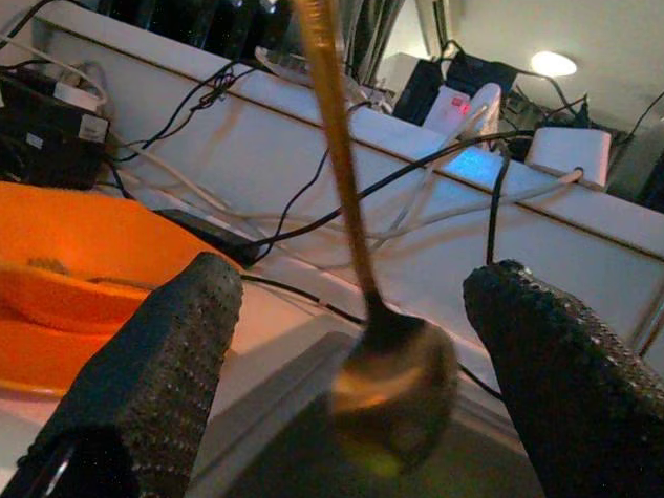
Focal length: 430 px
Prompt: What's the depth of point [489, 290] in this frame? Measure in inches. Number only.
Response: 3.7

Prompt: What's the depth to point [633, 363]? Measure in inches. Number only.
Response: 2.5

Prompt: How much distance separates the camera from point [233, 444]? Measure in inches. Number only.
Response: 9.6

